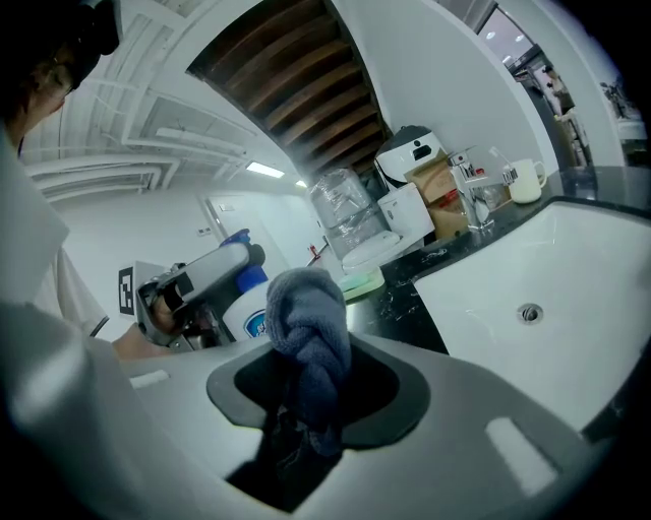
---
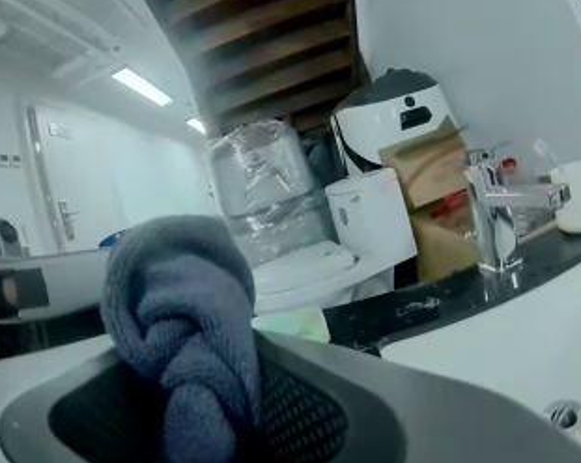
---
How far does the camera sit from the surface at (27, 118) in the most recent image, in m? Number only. 1.42
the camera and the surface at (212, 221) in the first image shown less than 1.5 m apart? No
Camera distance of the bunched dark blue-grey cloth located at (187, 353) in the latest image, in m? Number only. 0.08
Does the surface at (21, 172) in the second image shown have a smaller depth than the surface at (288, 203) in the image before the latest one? Yes
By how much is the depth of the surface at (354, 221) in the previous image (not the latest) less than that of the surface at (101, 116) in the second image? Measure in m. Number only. 1.07
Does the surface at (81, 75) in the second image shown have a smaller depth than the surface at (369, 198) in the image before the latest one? No
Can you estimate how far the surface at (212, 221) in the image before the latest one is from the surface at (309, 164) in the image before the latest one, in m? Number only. 1.57
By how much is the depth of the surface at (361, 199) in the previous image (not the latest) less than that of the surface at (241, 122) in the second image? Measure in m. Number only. 1.00
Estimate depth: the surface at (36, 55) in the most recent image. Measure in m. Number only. 1.41
